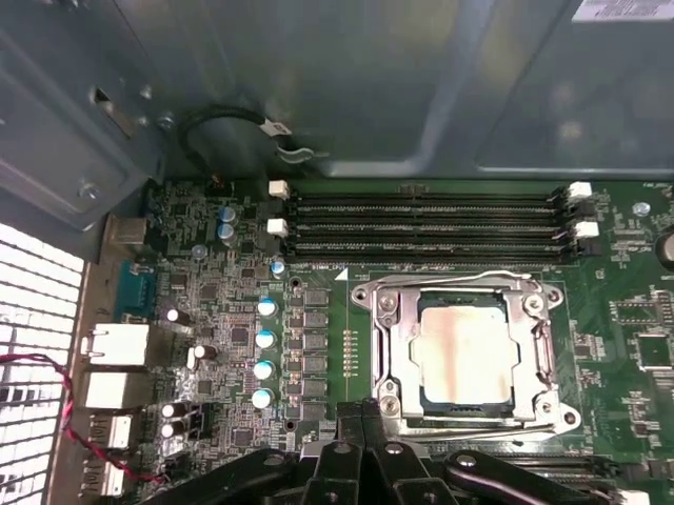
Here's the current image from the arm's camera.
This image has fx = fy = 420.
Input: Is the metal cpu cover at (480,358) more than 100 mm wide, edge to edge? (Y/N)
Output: N
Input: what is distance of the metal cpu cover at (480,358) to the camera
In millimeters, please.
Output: 188 mm
